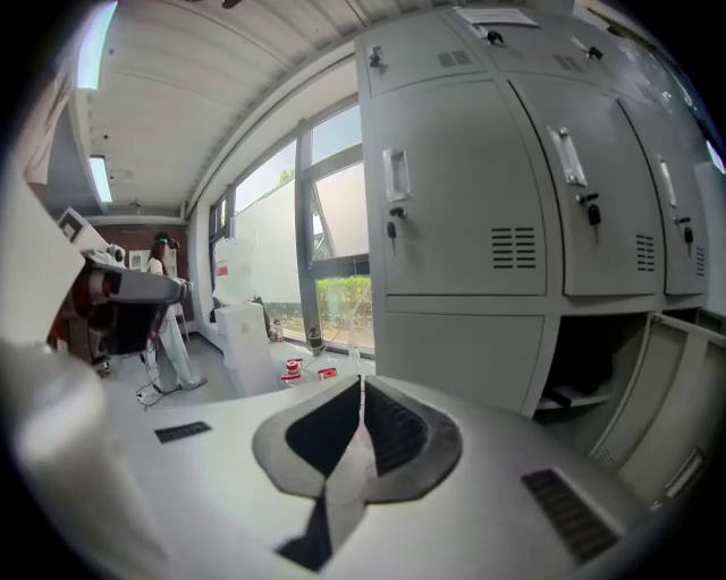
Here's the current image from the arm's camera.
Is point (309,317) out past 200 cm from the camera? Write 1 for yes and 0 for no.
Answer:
0
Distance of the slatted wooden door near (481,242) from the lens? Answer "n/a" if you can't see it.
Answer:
n/a
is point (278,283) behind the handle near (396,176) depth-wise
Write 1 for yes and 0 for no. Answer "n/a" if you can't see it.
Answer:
1
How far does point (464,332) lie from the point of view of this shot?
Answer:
24.4 cm.
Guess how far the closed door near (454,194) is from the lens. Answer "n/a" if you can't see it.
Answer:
22.6 cm.
